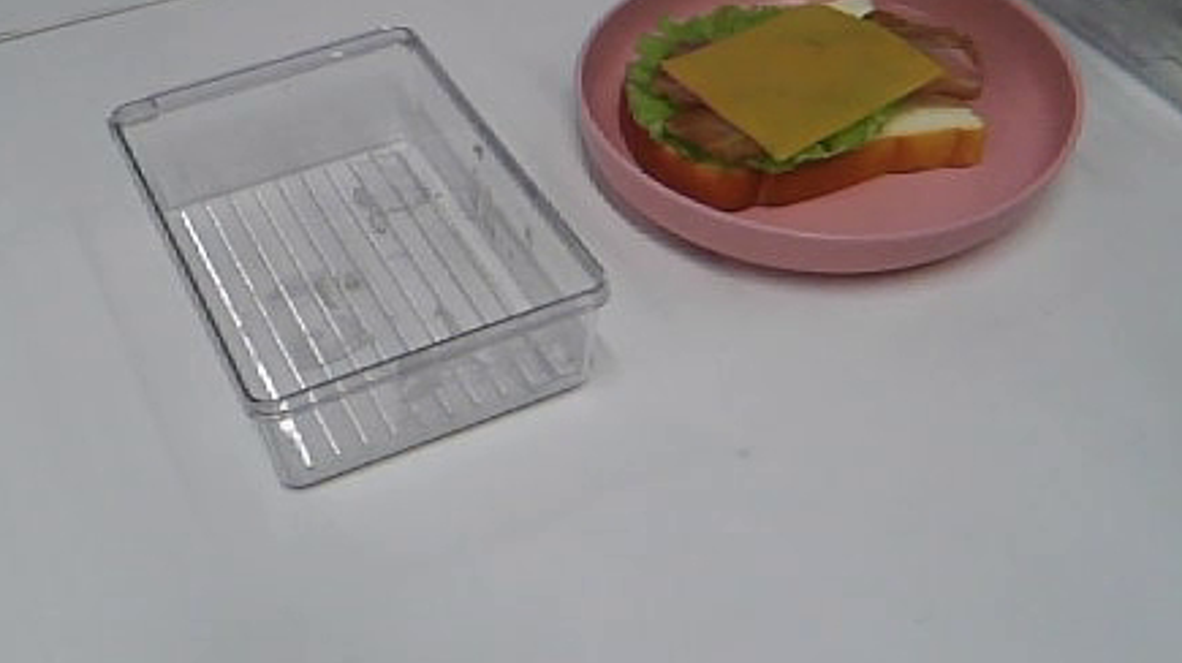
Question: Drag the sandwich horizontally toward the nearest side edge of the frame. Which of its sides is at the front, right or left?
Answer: Right

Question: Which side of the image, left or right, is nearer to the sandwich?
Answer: Right

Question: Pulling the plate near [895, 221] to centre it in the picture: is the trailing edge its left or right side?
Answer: Right

